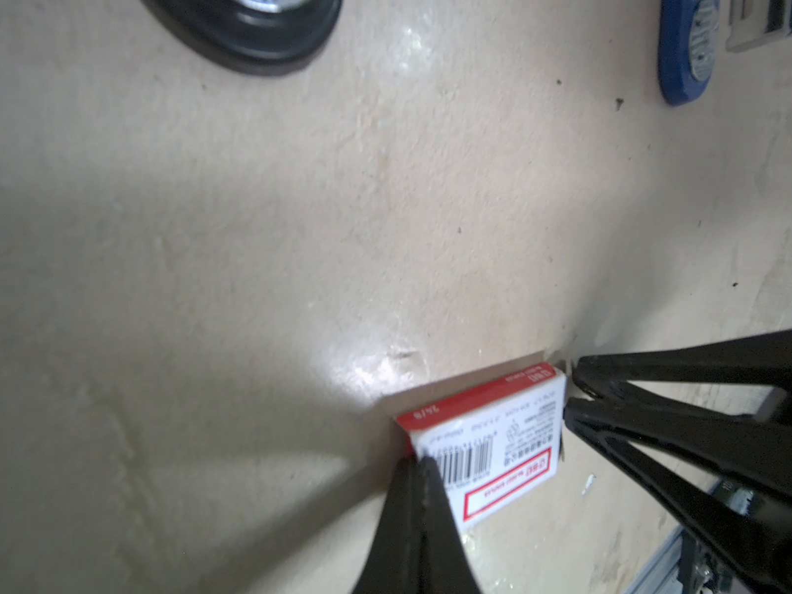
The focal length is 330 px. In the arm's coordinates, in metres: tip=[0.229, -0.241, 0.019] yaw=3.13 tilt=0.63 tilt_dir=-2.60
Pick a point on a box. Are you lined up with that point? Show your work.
Box: pixel (489, 434)
Going straight down, the gripper lands at: (397, 461)
Error right in the picture ≈ 0.026 m
Error up in the picture ≈ 0.005 m
Picture right, in the arm's axes = (cos(yaw), sin(yaw)) = (cos(3.13), sin(3.13)) = (-1.000, 0.012)
Picture up, in the arm's axes = (-sin(yaw), cos(yaw)) = (-0.012, -1.000)
Move = error right * picture right + error up * picture up = 0.026 * (-1.000, 0.012) + 0.005 * (-0.012, -1.000) = (-0.026, -0.005) m
New position = tip + move = (0.229, -0.241) + (-0.026, -0.005) = (0.203, -0.246) m
Distance to move = sqrt((-0.026)^2 + (-0.005)^2) = 0.026 m
Lined up (within 0.02 m)? 0.026 >= 0.02, so no
